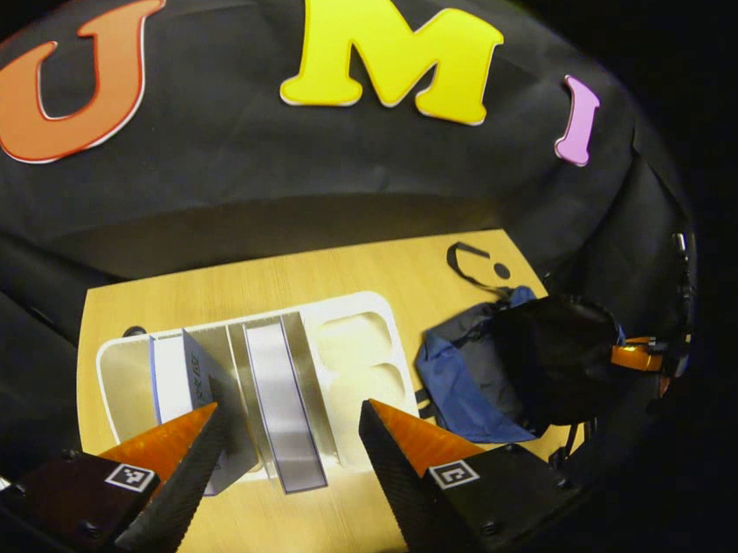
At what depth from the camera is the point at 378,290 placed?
1.823 feet

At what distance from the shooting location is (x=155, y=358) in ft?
0.54

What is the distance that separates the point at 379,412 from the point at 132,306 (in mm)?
510

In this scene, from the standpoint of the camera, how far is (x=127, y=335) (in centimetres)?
34.6

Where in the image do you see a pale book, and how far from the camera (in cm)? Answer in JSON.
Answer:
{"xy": [279, 401], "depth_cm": 17.6}

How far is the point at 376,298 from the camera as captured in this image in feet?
1.03

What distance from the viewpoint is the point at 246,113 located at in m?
0.27

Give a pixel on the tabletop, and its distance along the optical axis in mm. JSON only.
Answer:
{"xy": [229, 292], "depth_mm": 463}

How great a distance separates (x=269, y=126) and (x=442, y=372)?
503 mm

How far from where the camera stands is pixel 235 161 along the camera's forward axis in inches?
12.95

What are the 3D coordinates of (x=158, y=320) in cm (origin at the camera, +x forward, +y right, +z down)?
(38.5, -36.7, 8.8)

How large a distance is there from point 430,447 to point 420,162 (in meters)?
0.47

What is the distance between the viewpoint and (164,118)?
220 millimetres

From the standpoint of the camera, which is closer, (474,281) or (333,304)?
(333,304)

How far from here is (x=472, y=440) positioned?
39.0 cm

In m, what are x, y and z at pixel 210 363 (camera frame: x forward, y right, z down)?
(0.244, -0.161, 0.105)

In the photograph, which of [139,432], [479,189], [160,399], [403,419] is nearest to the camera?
[403,419]

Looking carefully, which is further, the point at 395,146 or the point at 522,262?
the point at 522,262

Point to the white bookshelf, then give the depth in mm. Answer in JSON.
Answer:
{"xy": [355, 339], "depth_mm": 296}

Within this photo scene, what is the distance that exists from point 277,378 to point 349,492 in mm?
314
